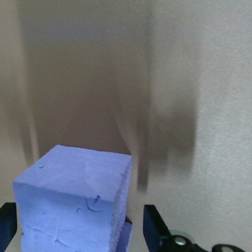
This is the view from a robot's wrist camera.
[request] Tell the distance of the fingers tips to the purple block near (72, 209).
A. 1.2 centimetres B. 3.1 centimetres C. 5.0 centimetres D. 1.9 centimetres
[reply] C
